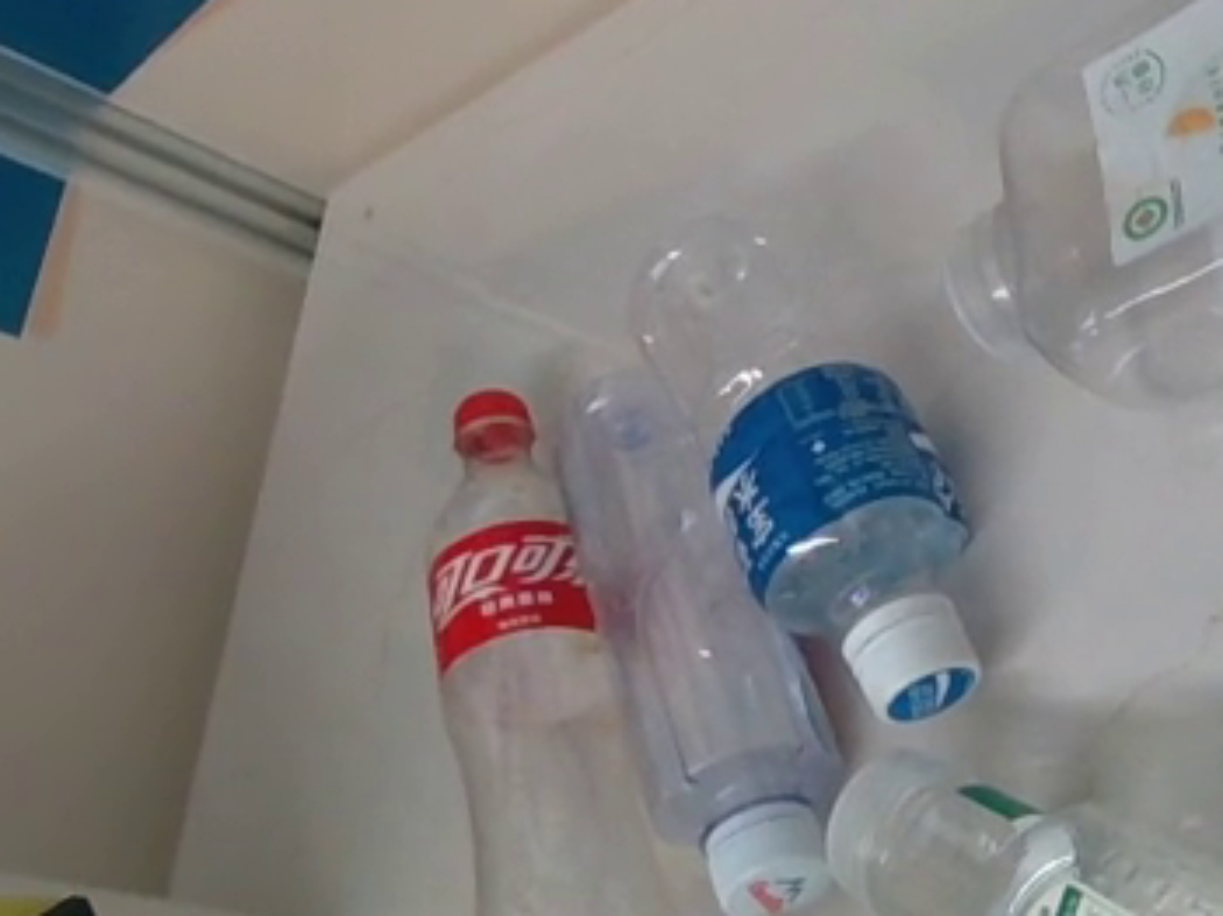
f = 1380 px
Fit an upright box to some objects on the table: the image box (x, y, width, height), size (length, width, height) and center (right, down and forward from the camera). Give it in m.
- clear plastic bottle: [632, 217, 346, 507]; [0.155, 0.057, 0.063]; [0.064, 0.001, 0.382] m

